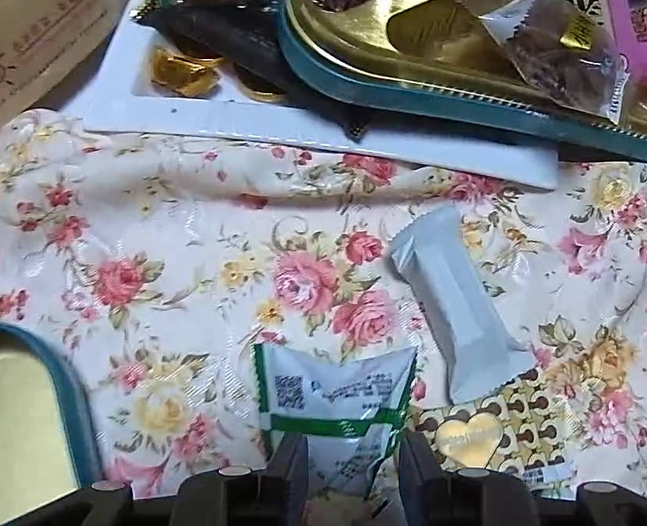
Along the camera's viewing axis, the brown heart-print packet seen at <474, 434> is 20.9cm out.
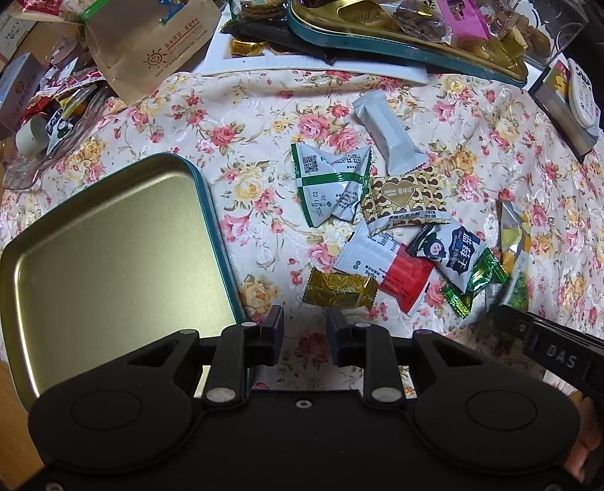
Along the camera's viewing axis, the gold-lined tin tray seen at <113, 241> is 21.6cm out.
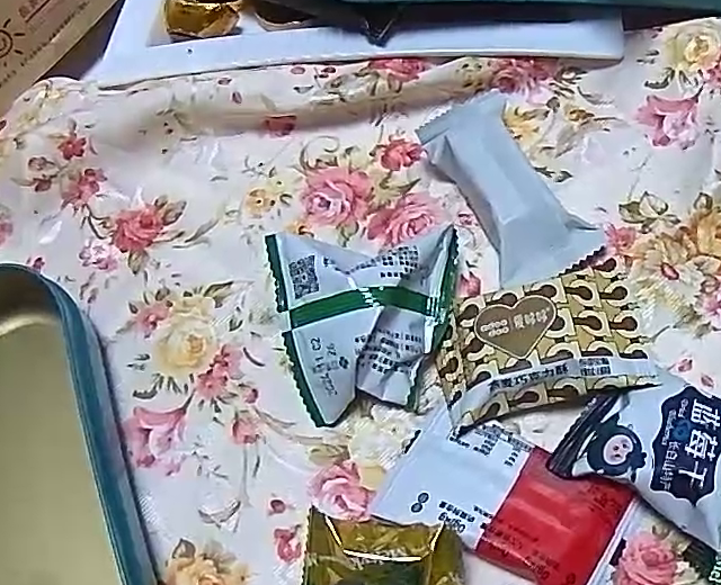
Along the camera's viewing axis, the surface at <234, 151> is 34.0cm out.
